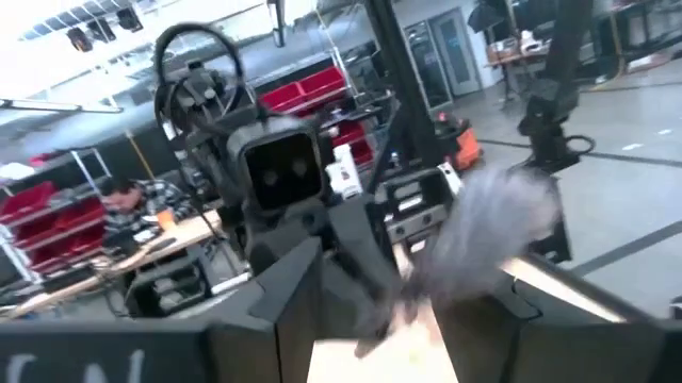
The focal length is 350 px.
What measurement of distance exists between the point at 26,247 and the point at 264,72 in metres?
3.242

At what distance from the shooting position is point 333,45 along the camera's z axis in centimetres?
431.2

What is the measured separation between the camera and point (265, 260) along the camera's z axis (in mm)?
169

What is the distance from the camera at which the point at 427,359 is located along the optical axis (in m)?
0.364

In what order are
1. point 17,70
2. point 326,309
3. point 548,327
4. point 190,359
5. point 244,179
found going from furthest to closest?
point 17,70 → point 244,179 → point 326,309 → point 548,327 → point 190,359

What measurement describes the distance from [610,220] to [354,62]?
10.976 ft

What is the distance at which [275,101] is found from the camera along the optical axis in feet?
13.444

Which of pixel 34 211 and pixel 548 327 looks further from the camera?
pixel 34 211

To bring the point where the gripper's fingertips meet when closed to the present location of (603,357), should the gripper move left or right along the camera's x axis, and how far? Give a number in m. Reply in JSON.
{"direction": "right", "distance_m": 0.022}

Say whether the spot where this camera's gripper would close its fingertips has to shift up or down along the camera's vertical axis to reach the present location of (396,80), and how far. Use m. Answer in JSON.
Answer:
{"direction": "up", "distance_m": 0.216}

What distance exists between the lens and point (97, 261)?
72.74 inches

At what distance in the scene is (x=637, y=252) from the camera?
157.0 cm

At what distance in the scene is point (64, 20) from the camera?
3545 mm

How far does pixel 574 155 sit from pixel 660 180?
1.953 m

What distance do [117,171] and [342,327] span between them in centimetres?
467.5

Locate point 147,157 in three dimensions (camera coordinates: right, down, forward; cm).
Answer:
(-234.3, -43.9, 409.4)

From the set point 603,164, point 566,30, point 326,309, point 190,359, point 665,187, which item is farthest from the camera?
point 603,164

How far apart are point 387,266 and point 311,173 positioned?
92mm

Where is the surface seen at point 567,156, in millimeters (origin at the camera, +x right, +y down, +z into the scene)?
(434, -73, 665)

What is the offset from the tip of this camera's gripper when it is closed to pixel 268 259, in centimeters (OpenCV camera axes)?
(-4.7, 1.3, 6.0)

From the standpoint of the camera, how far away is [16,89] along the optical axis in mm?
3665

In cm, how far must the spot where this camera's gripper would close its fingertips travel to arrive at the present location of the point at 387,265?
3.4

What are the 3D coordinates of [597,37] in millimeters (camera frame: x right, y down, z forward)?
(3047, -1890, 4105)

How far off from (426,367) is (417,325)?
0.068 m

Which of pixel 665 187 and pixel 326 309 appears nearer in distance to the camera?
pixel 326 309

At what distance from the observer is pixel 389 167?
0.645 meters
